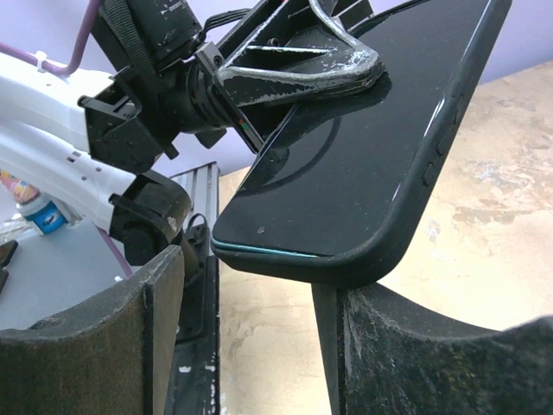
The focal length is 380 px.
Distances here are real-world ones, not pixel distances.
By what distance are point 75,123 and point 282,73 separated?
9.00 inches

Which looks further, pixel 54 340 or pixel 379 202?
pixel 379 202

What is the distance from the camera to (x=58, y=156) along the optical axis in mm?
375

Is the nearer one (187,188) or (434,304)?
(434,304)

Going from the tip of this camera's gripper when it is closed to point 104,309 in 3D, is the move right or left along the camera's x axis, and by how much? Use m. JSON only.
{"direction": "left", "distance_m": 0.026}

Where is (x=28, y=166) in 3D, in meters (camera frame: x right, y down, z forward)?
(-0.259, -0.043, 0.373)

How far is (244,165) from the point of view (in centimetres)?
71.8

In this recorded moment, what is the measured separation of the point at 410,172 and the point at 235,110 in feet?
0.407

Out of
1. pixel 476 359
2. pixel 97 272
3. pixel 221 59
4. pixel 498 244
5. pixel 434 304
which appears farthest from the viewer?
pixel 97 272

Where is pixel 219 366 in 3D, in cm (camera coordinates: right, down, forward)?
(-5.8, 16.2, 37.7)

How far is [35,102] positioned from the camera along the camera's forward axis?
31.2cm

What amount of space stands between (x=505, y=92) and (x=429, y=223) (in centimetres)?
31.7

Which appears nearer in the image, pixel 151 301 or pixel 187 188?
pixel 151 301

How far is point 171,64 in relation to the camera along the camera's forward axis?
0.870 feet

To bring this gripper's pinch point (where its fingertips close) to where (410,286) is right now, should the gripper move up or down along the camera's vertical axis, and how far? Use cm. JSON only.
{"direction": "down", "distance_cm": 6.1}

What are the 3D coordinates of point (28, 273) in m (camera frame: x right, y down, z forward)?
(-0.432, 0.115, 0.617)

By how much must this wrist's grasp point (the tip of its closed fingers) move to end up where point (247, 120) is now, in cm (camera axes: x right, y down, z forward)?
(-0.4, -6.5, 5.5)

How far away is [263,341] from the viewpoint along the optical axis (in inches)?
15.03

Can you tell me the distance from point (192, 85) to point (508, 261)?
33.2cm

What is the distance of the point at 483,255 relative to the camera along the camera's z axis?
38.4 centimetres

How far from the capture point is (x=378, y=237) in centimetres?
9.2

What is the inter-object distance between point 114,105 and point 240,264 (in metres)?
0.248

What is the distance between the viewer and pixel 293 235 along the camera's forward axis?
110mm

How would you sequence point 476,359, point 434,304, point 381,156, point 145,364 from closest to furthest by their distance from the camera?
1. point 476,359
2. point 145,364
3. point 381,156
4. point 434,304

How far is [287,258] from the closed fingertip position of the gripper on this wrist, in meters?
0.046

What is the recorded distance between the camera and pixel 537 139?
1.631ft
